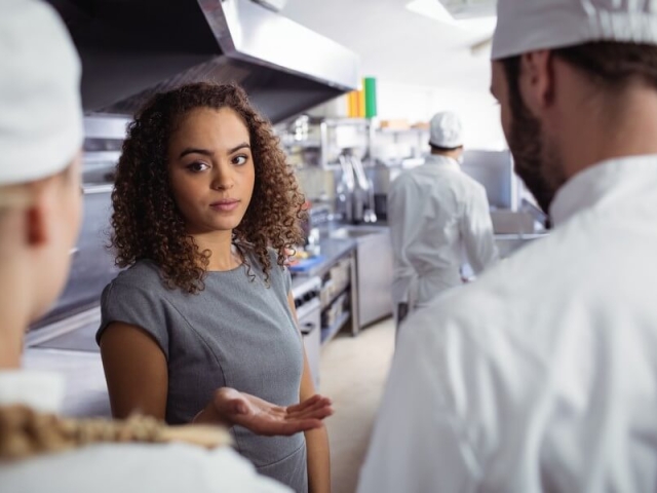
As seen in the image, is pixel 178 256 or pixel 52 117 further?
pixel 178 256

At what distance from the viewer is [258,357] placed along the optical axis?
1.25 meters

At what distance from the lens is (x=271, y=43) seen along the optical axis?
2.21 metres

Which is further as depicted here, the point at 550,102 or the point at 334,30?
the point at 334,30

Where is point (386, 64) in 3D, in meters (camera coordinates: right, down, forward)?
(0.65, -2.05, 6.80)

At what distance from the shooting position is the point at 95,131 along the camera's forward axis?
2.34 meters

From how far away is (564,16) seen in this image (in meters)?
0.78

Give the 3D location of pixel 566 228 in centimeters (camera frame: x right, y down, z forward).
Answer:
(29, -2, 73)

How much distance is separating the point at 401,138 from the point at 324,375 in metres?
4.15

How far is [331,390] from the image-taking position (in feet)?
13.5

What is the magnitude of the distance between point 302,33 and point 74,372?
1.56 m

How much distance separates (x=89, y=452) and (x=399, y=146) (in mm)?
6634

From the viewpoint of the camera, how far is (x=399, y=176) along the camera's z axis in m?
3.73

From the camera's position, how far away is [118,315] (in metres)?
1.14

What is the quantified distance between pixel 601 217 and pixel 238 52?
1578mm

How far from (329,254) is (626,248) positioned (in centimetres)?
363

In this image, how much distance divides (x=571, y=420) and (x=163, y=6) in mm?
1548

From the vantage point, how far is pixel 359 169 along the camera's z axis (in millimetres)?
5848

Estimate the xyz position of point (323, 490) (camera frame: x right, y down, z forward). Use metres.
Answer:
(-0.01, 0.59, 1.45)

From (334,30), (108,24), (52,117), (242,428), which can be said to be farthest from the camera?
(334,30)

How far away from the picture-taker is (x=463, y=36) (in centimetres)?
604

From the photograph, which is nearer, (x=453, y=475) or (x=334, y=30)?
(x=453, y=475)

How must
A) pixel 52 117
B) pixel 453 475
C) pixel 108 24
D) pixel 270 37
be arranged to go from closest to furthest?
pixel 52 117 → pixel 453 475 → pixel 108 24 → pixel 270 37
